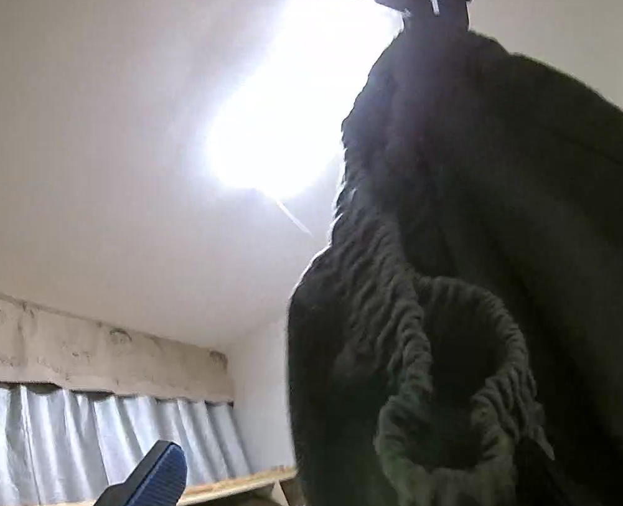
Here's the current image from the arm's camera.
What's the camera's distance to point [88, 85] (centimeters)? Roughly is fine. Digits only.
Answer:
65
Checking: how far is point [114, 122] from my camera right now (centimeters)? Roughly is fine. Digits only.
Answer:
75
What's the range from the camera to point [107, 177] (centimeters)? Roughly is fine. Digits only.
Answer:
84
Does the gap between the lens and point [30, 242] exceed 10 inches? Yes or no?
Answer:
yes
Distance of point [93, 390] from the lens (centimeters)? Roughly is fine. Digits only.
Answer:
99
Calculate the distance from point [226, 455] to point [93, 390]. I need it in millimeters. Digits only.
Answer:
631
